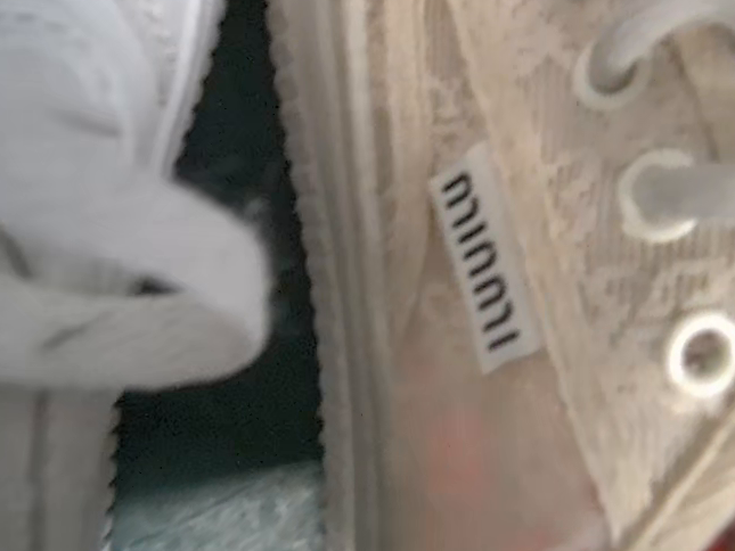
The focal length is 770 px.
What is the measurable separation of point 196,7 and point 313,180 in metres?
0.028

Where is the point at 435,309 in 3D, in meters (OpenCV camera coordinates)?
(0.009, 0.004, 0.095)

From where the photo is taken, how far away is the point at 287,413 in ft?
0.492

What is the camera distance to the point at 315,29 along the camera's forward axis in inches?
4.11

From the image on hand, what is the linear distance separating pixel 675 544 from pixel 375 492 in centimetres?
4.0

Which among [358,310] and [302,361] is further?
[302,361]

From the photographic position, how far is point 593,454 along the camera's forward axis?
0.083 metres

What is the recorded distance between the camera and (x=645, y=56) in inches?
3.36

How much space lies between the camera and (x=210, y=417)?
0.148 metres

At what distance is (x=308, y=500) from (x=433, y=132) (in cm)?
8.4

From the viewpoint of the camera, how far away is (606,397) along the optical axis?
3.26 inches

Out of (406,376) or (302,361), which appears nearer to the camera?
(406,376)

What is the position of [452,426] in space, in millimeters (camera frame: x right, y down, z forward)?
(11, 17, 92)

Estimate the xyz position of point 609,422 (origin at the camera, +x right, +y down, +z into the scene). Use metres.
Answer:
(0.027, 0.015, 0.083)

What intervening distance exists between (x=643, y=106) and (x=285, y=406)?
0.295ft

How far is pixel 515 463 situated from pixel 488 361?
1.2cm

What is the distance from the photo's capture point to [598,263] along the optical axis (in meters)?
0.085

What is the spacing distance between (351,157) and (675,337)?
4.6cm

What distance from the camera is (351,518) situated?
0.113 m

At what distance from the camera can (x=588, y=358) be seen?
0.084 m
